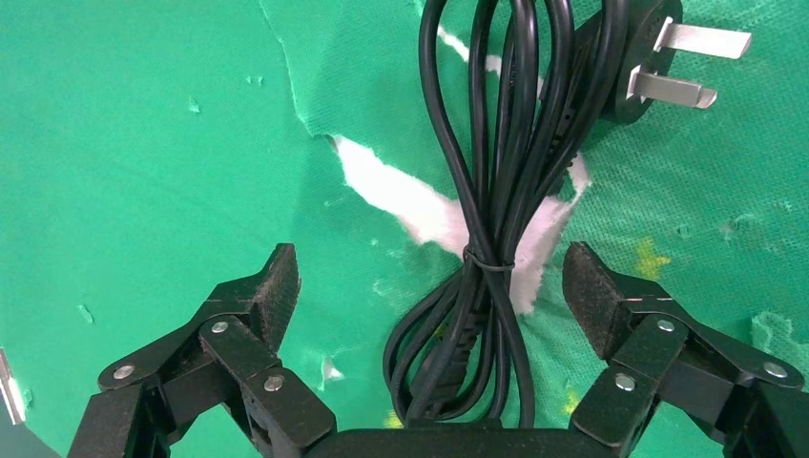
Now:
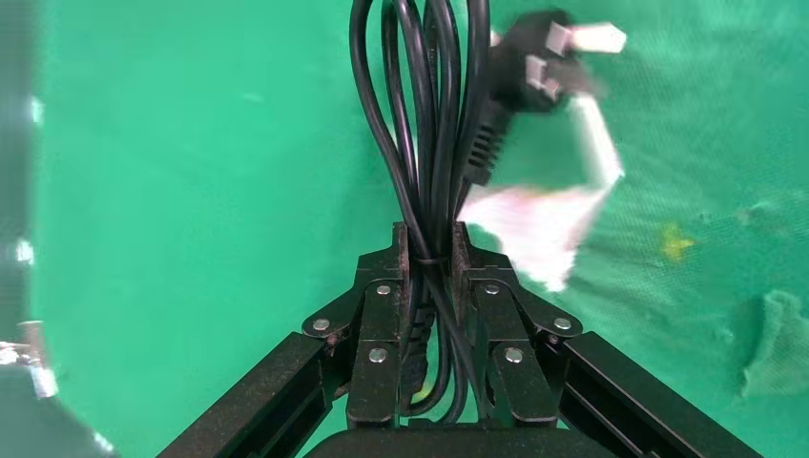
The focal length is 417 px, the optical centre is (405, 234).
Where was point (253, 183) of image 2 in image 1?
[204, 200]
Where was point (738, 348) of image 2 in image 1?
hidden
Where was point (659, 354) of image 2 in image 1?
hidden
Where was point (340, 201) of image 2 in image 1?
[294, 218]
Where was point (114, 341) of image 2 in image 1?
[77, 366]
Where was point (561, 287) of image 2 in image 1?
[530, 309]
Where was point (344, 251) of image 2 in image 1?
[303, 270]
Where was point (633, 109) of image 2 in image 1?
hidden
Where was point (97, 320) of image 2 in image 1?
[59, 345]
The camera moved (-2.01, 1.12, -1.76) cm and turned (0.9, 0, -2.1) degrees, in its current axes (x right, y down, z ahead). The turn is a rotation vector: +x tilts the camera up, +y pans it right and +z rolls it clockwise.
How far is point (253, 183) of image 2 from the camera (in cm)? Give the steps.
Same point in image 1: (204, 200)
Lens distortion: small
With the camera's turn undone = (204, 200) rotated by (-0.9, 0, 2.1) degrees = (206, 199)
Disparity in x = 206 − 253 = -47 px
Pixels from centre = 206 − 405 = -199 px
Depth = (focal length × move right − pixels from centre × move ahead) ÷ disparity = (417 × (-2.01) − (-199) × (-1.76)) ÷ (-47) = (-838.17 − 350.24) ÷ (-47) = -1188.41 ÷ (-47) = 25.3 cm
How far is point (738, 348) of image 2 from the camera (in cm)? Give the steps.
Same point in image 1: hidden, so can't triangulate
Estimated depth ≈ 15.9 cm
